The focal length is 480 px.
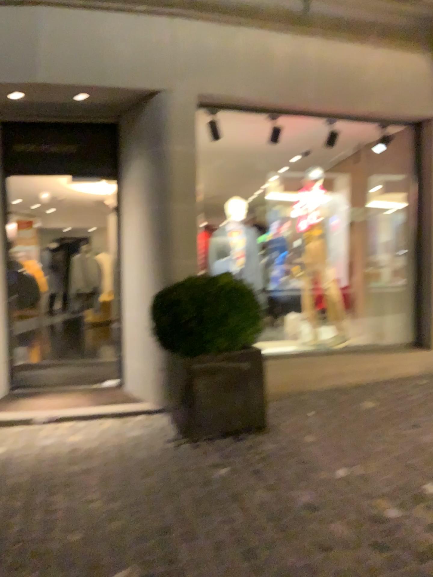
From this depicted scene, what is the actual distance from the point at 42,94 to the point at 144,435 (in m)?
2.74

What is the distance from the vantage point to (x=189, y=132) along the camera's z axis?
3.91m

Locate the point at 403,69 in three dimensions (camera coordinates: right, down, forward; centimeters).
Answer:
(174, -197, 448)

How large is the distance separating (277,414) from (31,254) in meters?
2.71

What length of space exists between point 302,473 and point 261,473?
230mm

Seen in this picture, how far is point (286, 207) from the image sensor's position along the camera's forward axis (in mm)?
4566

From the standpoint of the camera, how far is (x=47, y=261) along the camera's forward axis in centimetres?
473

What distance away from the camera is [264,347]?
4617 mm

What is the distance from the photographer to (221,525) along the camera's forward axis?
227 centimetres

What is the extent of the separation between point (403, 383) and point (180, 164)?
2.76 m

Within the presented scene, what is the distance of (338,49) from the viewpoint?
432cm

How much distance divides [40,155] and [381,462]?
12.9 ft

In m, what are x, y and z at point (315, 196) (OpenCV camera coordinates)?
(0.97, -0.83, 4.68)

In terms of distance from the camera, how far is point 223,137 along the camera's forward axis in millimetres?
4953

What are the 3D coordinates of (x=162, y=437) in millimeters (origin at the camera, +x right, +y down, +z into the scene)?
(-373, 1087, 3381)

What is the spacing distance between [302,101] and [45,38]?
2149 mm

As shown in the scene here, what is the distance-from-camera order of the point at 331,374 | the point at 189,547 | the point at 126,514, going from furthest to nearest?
the point at 331,374, the point at 126,514, the point at 189,547

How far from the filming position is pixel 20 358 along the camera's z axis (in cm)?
462

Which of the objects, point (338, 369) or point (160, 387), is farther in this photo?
point (338, 369)

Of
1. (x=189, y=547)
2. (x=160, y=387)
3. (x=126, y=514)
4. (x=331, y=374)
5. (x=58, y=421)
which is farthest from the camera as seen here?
(x=331, y=374)

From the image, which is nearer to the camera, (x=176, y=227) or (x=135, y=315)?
(x=176, y=227)

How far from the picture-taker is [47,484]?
2758 millimetres

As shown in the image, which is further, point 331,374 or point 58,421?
point 331,374
